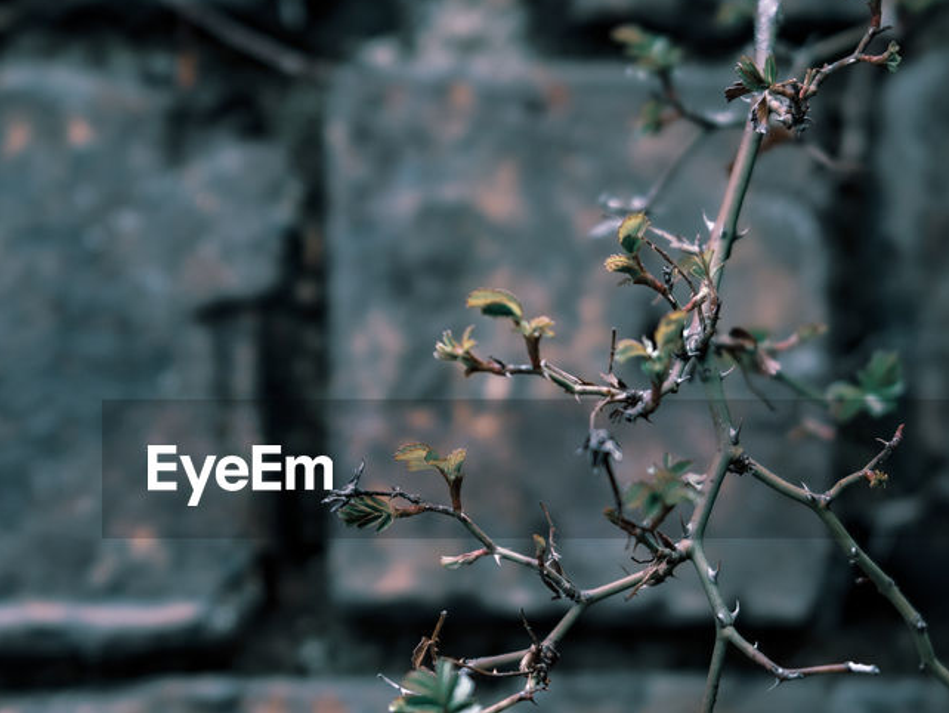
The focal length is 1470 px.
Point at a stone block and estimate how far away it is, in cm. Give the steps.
Location: (39, 358)
Edge pixels: (15, 642), (73, 68)
Size in pixels = sqrt((73 - 15)**2 + (642 - 68)**2) = 577 px
True size ~ 14.0 cm
Depth = focal length * true size / size in pixels = 1470 * 14.0 / 577 = 35.7 cm
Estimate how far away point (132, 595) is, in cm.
35.4
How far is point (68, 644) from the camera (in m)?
0.353
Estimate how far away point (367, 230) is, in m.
0.360
